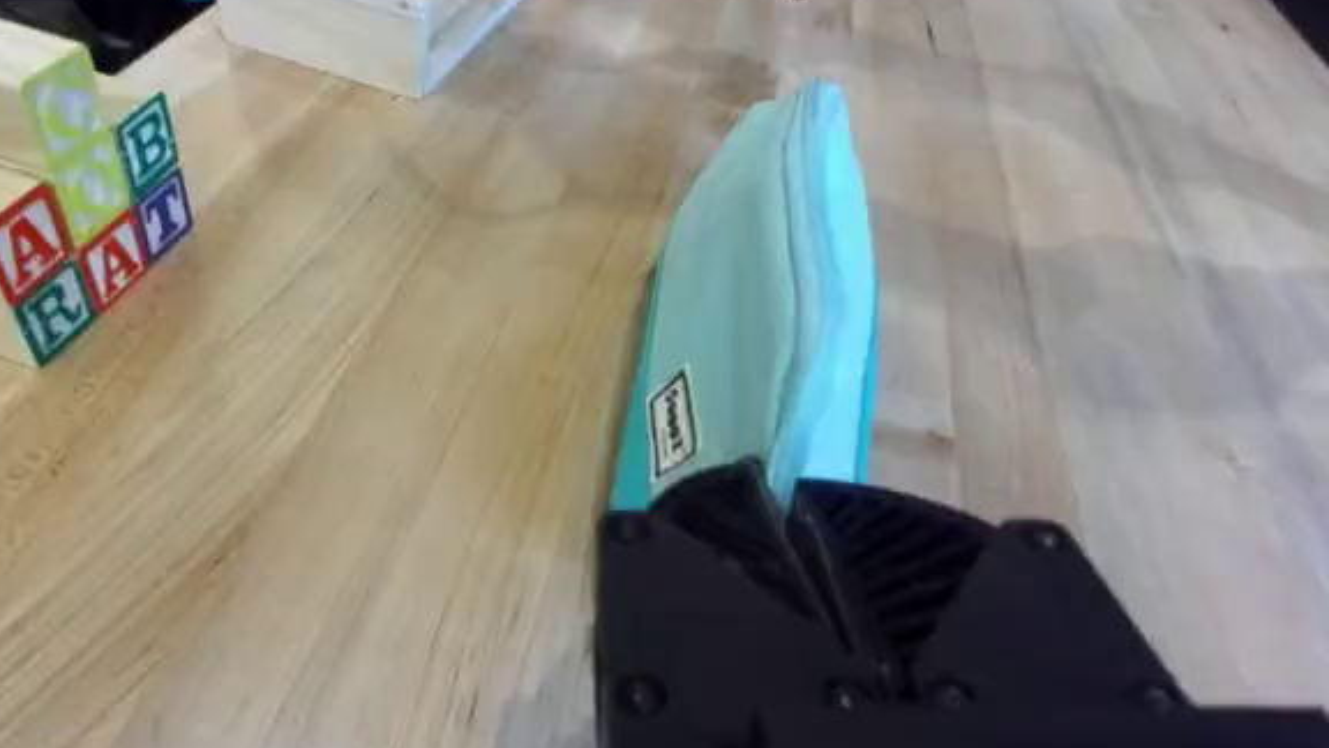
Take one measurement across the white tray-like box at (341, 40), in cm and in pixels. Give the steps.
Actual size: about 13.1 cm
Edges: (231, 40), (481, 40)
Size in the image = 481 - 231 = 250 px
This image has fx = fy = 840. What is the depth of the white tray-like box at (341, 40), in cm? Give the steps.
Distance = focal length * actual size / size in the image = 840 * 13.1 / 250 = 44.0 cm
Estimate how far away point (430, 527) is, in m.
0.27
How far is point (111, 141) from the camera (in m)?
0.28
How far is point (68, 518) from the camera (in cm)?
24.8
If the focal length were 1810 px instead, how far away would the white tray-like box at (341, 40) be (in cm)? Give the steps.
Distance = focal length * actual size / size in the image = 1810 * 13.1 / 250 = 94.8 cm
